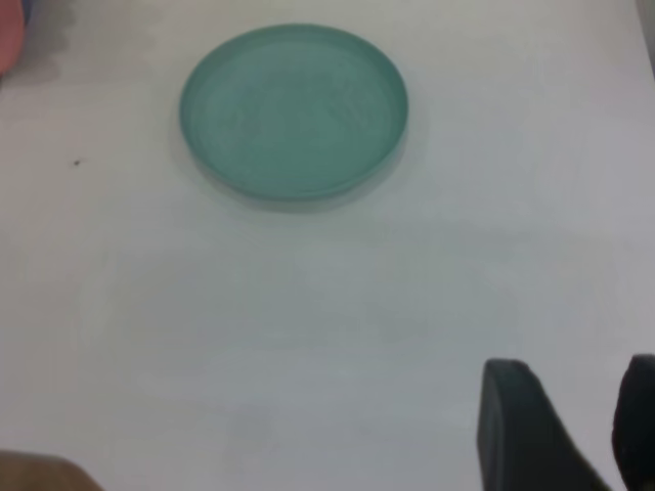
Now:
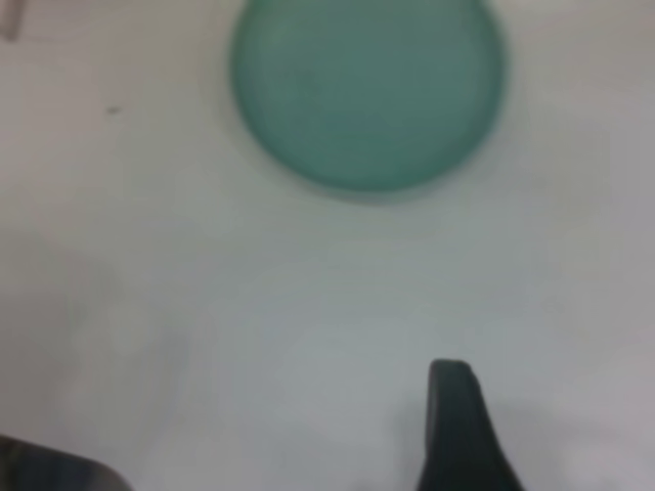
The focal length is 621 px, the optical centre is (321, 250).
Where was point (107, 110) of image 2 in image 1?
[67, 162]
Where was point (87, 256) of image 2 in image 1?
[49, 276]
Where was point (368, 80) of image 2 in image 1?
[292, 122]
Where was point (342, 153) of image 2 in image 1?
[276, 175]
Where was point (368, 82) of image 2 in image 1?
[292, 123]
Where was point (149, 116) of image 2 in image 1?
[105, 162]
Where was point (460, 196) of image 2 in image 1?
[378, 199]
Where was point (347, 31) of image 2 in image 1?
[271, 90]
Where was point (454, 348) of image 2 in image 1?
[390, 315]
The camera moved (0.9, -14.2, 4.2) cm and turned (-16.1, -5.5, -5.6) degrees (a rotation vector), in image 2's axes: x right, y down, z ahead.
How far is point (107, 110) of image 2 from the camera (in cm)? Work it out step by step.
Same point in image 1: (67, 162)
Lens distortion: small
Corrected for the turn = (67, 162) rotated by (16.1, 5.5, 5.6) degrees = (134, -46)
Parallax in y = -46 - 110 = -156 px
Pixels from centre = -46 - 250 = -296 px
Depth = (focal length · move down - pixels from centre · move ahead) / parallax = (621 · (-14.2) - (-296) · 4.2) / (-156) = (-8818.2 - (-1243.2)) / (-156) = -7575 / (-156) = 48.6 cm
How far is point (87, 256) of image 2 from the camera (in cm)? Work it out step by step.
Same point in image 1: (49, 276)
Lens distortion: small
Corrected for the turn = (49, 276) rotated by (16.1, 5.5, 5.6) degrees = (117, 77)
Parallax in y = 77 - 256 = -179 px
Pixels from centre = 77 - 250 = -173 px
Depth = (focal length · move down - pixels from centre · move ahead) / parallax = (621 · (-14.2) - (-173) · 4.2) / (-179) = (-8818.2 - (-726.6)) / (-179) = -8091.6 / (-179) = 45.2 cm
